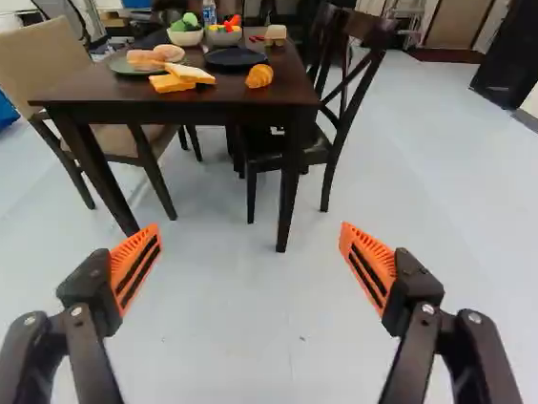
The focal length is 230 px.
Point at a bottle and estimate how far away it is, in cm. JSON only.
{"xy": [209, 10], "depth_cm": 99.2}
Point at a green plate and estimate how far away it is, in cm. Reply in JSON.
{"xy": [119, 68], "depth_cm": 73.6}
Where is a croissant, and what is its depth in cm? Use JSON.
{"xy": [258, 75], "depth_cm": 64.5}
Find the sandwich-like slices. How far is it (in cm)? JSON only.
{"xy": [172, 84], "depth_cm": 61.3}
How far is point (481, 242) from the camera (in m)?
1.086
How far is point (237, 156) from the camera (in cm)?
145.2
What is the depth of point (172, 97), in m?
0.596
